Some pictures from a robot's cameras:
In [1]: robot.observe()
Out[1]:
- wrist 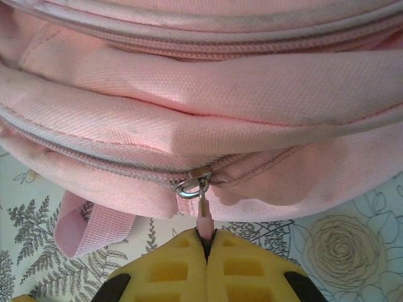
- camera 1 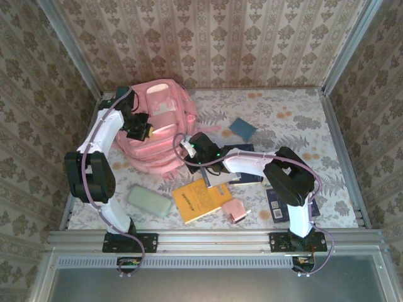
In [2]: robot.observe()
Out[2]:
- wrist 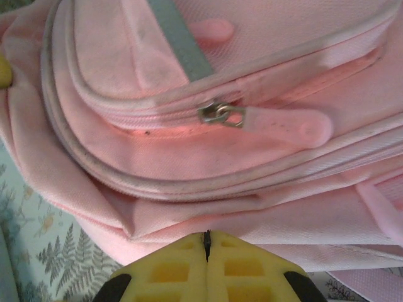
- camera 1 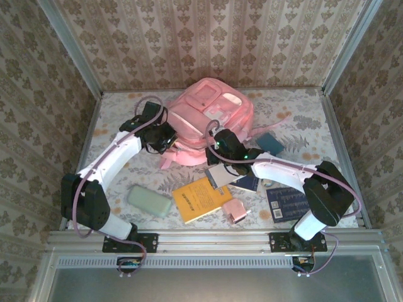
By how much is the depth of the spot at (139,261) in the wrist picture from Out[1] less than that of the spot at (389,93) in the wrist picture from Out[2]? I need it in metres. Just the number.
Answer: 0.027
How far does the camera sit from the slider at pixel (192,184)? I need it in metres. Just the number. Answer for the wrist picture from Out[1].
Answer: 0.101
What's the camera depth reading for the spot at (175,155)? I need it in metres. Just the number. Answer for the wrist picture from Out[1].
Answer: 0.096
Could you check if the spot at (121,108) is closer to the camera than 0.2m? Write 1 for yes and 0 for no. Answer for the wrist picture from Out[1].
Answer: 1
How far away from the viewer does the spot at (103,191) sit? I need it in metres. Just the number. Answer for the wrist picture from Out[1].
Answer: 0.113
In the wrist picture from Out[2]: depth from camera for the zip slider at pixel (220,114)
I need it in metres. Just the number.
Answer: 0.102
